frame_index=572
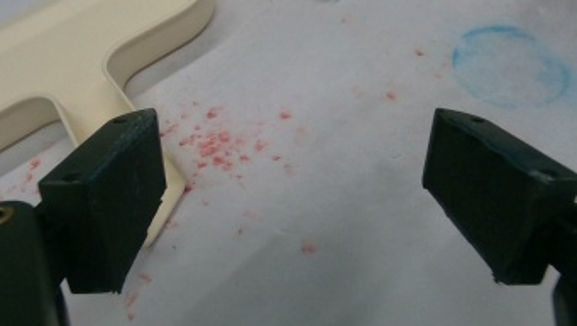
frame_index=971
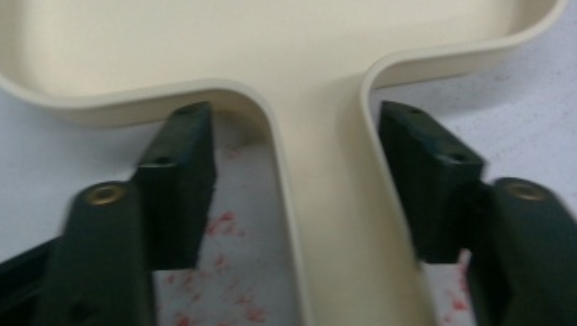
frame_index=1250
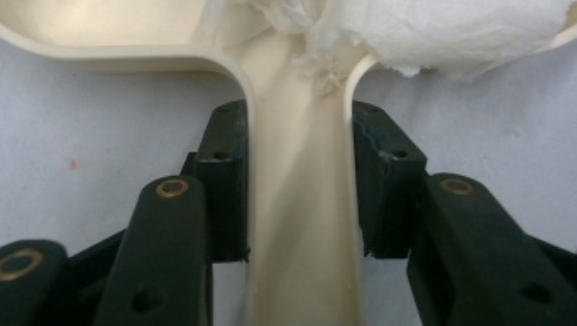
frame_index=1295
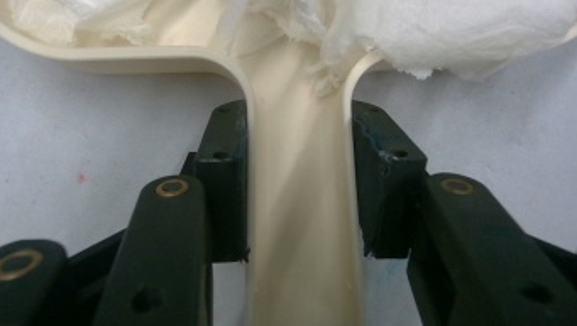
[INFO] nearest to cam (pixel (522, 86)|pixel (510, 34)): Pixel (510, 34).
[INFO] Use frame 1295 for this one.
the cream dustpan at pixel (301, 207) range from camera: 98 mm.
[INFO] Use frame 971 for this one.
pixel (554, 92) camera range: 121 mm.
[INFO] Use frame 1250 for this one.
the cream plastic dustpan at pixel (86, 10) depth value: 100 mm.
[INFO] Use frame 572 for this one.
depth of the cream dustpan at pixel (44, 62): 189 mm.
